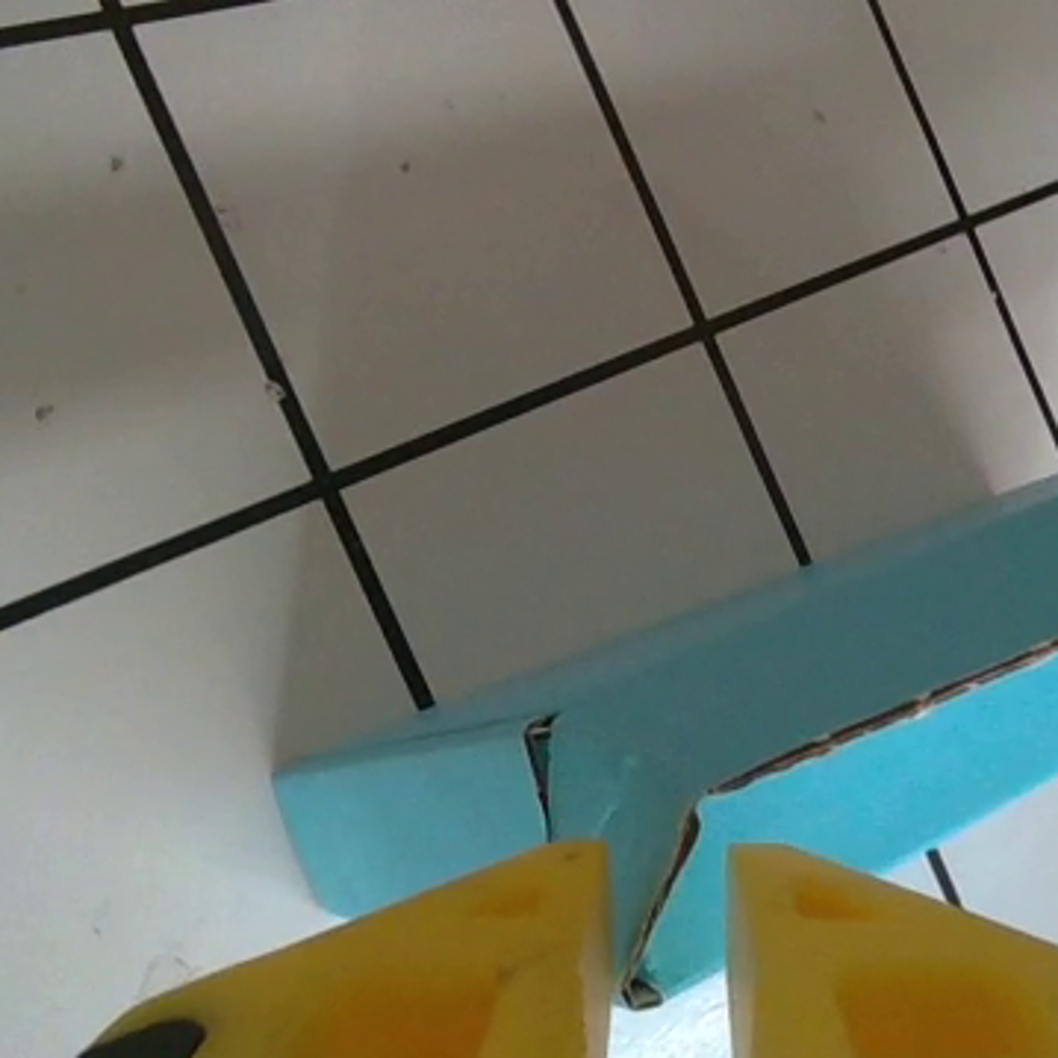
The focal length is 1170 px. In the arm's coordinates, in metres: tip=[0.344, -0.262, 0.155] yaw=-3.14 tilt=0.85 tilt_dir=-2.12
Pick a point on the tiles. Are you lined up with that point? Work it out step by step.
Tiles: pixel (452, 201)
Spot straight below the gripper: (456, 853)
Offset right in the picture ≈ 0.029 m
Offset up in the picture ≈ 0.129 m
Picture right, in the arm's axes = (cos(yaw), sin(yaw)) = (cos(-3.14), sin(-3.14)) = (-1.000, -0.002)
Picture up, in the arm's axes = (-sin(yaw), cos(yaw)) = (0.002, -1.000)
Move = offset right × picture right + offset up × picture up = 0.029 × (-1.000, -0.002) + 0.129 × (0.002, -1.000) = (-0.029, -0.129) m
Target = tip + move = (0.344, -0.262) + (-0.029, -0.129) = (0.315, -0.391) m
Length of the move = √((-0.029)² + (-0.129)²) = 0.132 m
Lined up (within 0.02 m)? 0.132 ≥ 0.02, so no
